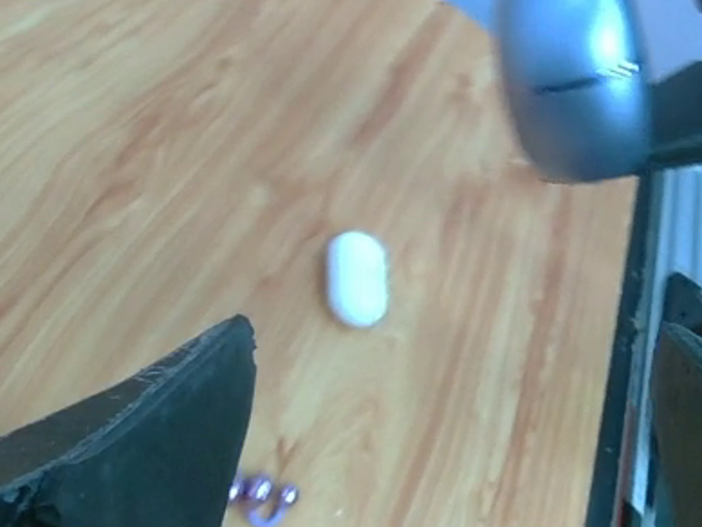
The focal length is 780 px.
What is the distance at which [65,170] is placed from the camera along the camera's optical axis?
0.480m

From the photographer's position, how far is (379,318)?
0.523 m

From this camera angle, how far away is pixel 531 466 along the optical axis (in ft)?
1.683

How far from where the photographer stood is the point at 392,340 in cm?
51.8

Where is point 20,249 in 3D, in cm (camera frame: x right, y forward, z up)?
(-17.3, 44.2, 0.7)

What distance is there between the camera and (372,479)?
459 millimetres

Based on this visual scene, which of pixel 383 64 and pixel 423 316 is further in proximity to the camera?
pixel 383 64

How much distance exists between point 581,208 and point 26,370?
47.4cm

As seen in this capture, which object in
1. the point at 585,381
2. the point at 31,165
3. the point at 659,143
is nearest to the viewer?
the point at 659,143

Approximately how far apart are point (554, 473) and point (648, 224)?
317mm

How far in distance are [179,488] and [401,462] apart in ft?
1.233

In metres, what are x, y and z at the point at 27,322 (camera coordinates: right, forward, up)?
(-0.162, 0.423, -0.030)

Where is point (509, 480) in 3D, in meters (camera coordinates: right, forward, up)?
(0.104, 0.499, -0.141)

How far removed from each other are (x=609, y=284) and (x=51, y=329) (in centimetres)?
43.7

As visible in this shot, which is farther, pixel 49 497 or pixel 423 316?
pixel 423 316

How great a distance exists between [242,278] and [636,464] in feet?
1.035

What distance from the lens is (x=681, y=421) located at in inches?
4.69

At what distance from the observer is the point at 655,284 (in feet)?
2.243

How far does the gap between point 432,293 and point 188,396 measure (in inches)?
17.64

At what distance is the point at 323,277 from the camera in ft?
1.711

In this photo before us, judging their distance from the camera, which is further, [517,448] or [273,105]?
[273,105]

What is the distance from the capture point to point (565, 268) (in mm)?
637

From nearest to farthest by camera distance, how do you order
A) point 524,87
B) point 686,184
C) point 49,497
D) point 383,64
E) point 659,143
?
point 49,497 < point 524,87 < point 659,143 < point 383,64 < point 686,184
